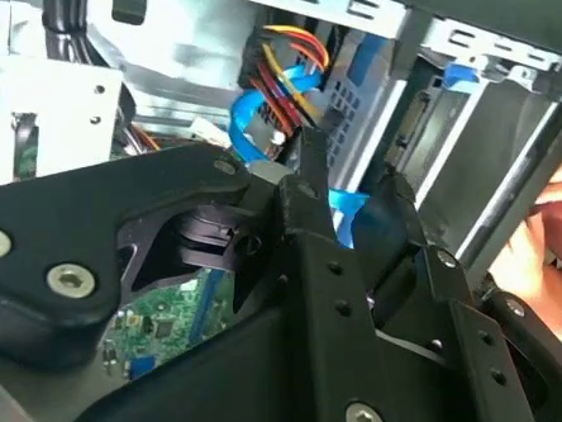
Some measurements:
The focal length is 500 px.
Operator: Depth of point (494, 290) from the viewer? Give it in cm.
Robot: 11.8
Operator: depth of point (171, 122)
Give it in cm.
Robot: 35.1
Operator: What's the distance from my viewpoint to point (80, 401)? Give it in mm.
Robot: 65
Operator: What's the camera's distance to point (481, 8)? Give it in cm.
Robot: 17.3
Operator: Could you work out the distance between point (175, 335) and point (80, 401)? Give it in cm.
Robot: 42.0
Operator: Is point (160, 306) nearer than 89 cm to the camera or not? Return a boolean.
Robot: true
